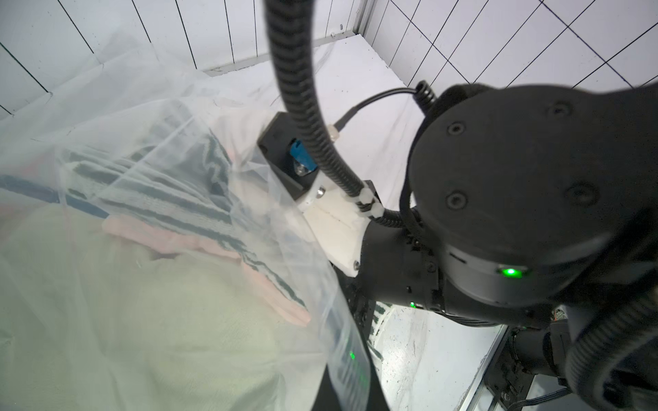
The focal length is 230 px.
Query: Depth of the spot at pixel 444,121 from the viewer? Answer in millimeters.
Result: 83 millimeters
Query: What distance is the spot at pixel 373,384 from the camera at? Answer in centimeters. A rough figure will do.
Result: 7 centimeters
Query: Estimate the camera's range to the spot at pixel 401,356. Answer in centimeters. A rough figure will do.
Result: 36 centimeters
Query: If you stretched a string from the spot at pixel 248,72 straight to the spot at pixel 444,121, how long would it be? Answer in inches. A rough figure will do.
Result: 20 inches
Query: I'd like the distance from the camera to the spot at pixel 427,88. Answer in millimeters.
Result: 117 millimeters
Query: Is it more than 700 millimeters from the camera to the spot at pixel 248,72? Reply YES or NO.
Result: NO
